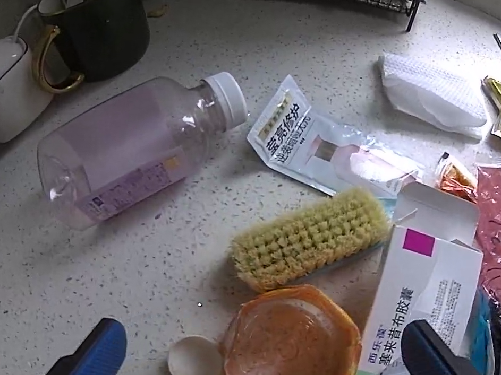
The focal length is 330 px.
> Let me know the depth of the speckled counter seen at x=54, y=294. (in millimetres)
186 millimetres.
> Would you say the yellow brush is wider than 50 millimetres?
No.
> What distance separates the white pot from the camera in millimetres?
180 millimetres.
> What's the distance between the sachet seen at x=299, y=135 and the medicine box seen at x=421, y=294 in millimetres?
137 millimetres.
> Next: overall length of the yellow brush. (in millimetres)
90 millimetres.
> From the camera's point of view, which is nearer: the yellow brush or the medicine box?
The medicine box.
> depth of the white spoon
(in millimetres)
164 millimetres.
